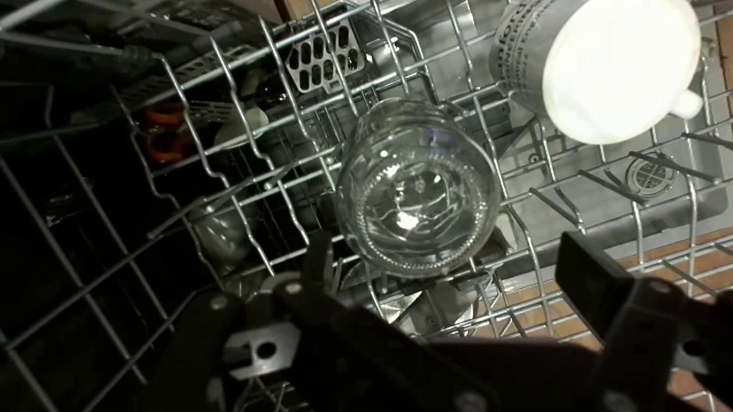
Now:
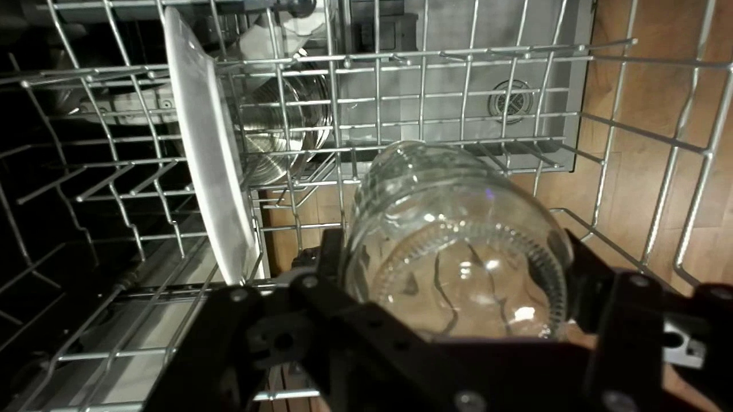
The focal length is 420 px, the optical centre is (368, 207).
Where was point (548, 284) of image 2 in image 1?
moved
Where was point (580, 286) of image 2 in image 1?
on the gripper
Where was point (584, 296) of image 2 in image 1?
on the gripper
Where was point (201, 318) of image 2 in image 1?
on the gripper
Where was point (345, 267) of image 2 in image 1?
on the gripper
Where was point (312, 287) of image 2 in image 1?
on the gripper
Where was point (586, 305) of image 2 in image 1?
on the gripper
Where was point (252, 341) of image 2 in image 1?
on the gripper
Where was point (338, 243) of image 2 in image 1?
on the gripper
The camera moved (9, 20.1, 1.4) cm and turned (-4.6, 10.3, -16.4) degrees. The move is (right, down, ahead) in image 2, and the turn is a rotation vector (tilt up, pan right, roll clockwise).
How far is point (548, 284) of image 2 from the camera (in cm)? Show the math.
In image 1: it moved, so can't triangulate
Depth ≈ 13.0 cm
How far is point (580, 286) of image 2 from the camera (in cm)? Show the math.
In image 1: it moves with the camera, so can't triangulate
Depth ≈ 13.5 cm
